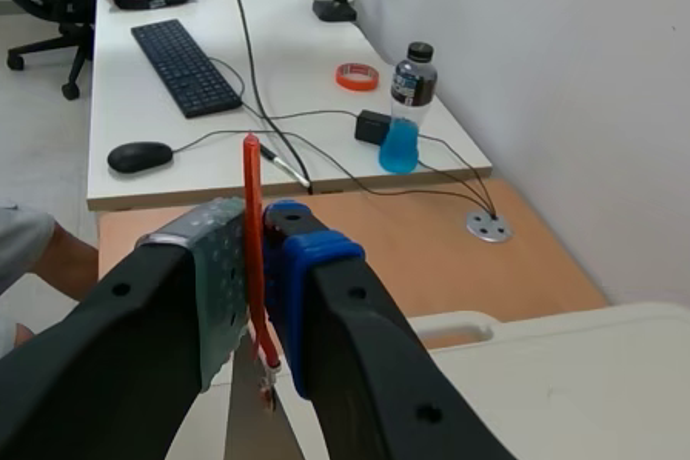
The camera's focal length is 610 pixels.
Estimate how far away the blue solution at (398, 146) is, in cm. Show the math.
Physical size ≈ 9.4 cm
Endpoints: (398, 119), (398, 173)
Apparent size = 173 - 119 = 54 px
Depth = focal length · physical size / apparent size = 610 · 9.4 / 54 = 106.2 cm
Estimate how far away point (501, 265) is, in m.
0.893
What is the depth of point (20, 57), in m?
2.564
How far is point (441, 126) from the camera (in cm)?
116.8
